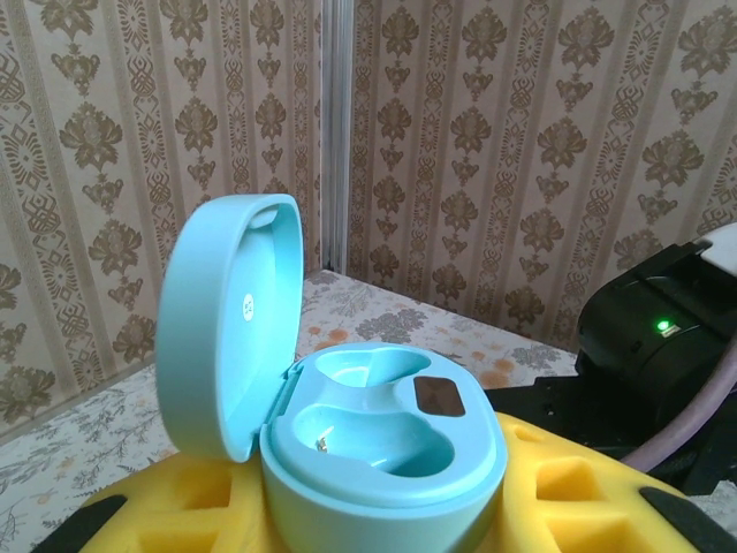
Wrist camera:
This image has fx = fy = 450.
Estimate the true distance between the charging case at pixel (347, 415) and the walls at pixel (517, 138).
68.1 cm
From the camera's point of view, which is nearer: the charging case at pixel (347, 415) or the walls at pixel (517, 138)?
the charging case
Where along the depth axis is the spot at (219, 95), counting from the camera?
62.8 cm
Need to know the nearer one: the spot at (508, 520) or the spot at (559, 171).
the spot at (508, 520)
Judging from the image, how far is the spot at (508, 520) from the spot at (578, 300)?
72.1 cm
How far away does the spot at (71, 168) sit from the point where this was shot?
49.6 cm
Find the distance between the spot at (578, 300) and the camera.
71.2 cm
